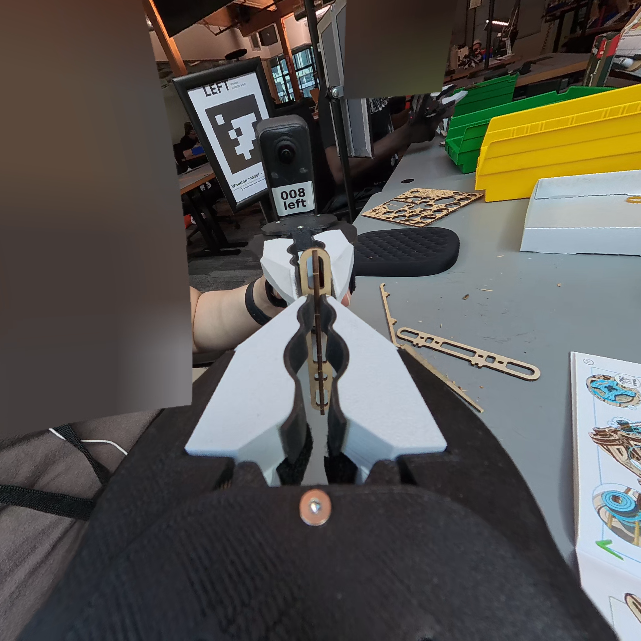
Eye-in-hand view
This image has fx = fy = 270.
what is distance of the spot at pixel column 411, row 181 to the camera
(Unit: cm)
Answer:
74.3
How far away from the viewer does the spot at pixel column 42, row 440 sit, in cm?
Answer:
19.6
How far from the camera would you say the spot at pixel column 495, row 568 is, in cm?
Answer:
4.3
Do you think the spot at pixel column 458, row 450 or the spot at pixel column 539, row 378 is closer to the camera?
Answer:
spot at pixel column 458, row 450
